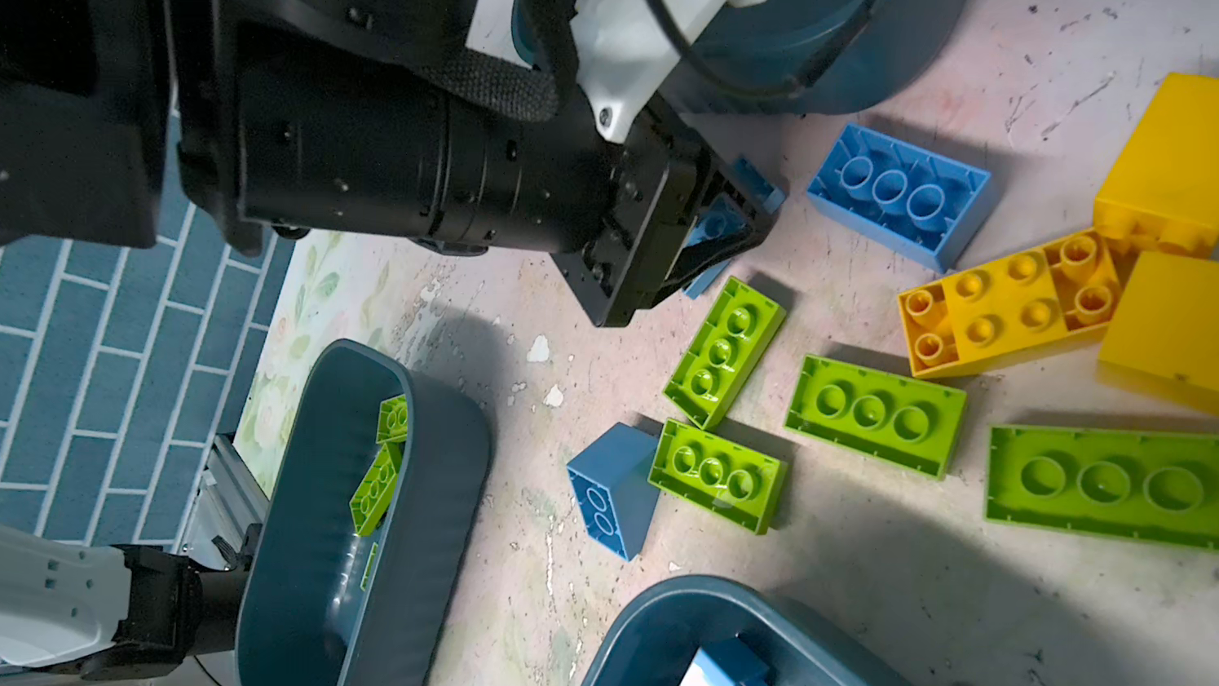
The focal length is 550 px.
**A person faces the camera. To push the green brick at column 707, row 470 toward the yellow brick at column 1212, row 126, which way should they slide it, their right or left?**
left

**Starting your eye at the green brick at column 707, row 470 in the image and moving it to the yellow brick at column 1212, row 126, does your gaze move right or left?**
right

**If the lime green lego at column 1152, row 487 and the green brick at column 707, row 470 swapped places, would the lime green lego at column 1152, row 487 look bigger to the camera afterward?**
no

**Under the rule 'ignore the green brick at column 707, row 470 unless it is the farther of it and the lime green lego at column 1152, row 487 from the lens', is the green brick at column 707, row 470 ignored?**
no

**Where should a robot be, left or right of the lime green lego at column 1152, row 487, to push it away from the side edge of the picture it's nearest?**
right

